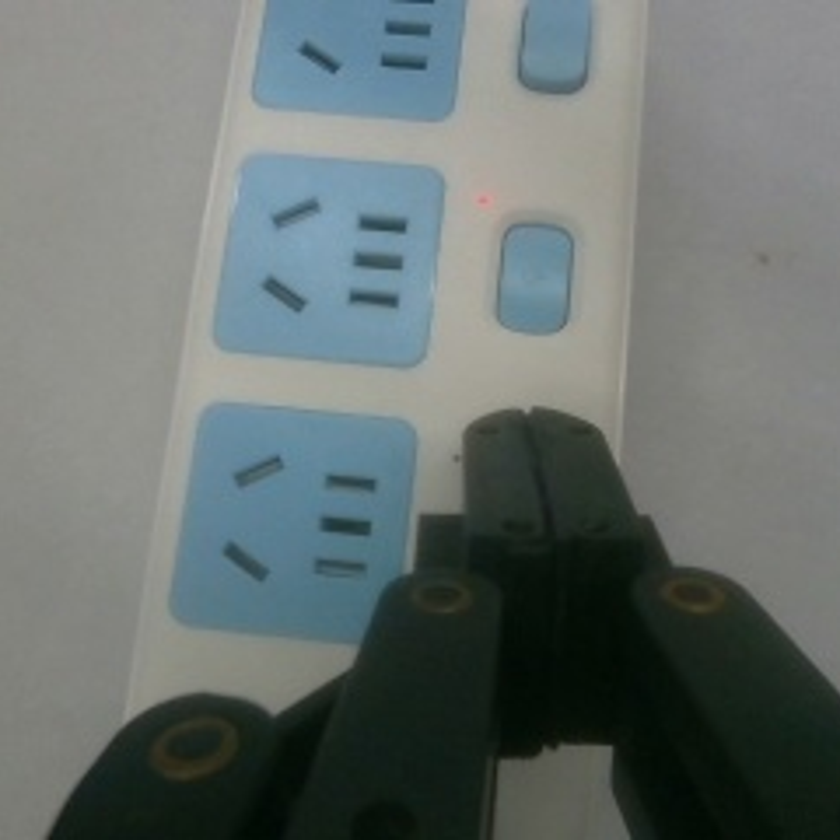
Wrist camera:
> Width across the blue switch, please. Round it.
About 1 centimeter across.
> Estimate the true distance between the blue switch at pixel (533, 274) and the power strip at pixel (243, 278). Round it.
Straight line: 5 centimeters.
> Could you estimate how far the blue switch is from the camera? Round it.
12 centimeters, roughly.
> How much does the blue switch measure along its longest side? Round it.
I'd put the blue switch at 2 centimeters.
